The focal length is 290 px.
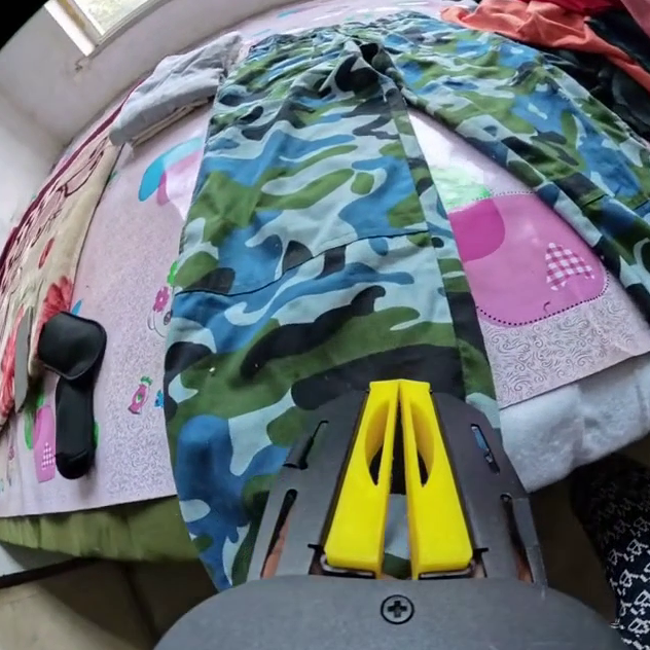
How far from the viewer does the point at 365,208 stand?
24.5cm

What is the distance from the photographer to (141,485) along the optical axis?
0.775ft

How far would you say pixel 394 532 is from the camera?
152 mm

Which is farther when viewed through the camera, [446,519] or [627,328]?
[627,328]

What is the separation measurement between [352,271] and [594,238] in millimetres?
215

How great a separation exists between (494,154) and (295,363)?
0.29m

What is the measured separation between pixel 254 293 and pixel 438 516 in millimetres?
235

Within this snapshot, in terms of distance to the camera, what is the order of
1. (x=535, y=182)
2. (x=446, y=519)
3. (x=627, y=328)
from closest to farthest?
1. (x=446, y=519)
2. (x=627, y=328)
3. (x=535, y=182)

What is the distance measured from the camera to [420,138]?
297 millimetres

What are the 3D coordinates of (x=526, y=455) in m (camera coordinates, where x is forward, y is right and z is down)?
(0.149, 0.136, 0.085)

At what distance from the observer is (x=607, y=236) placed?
17.0 centimetres

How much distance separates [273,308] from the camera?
0.773 feet

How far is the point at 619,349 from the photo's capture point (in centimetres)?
14.1

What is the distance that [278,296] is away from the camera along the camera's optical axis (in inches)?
9.42

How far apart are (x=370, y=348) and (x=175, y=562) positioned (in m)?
0.29

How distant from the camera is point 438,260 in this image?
21.1 centimetres

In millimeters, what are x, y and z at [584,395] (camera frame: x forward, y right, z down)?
(145, 183, 41)

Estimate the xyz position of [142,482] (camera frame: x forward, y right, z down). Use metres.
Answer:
(0.237, -0.195, 0.143)

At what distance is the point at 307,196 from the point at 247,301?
4.54 inches

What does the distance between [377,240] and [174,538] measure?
1.072ft

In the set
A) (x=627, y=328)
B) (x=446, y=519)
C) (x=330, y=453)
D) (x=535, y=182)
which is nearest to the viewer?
(x=446, y=519)

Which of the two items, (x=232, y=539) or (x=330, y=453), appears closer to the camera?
(x=330, y=453)

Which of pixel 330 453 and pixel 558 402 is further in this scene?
pixel 558 402
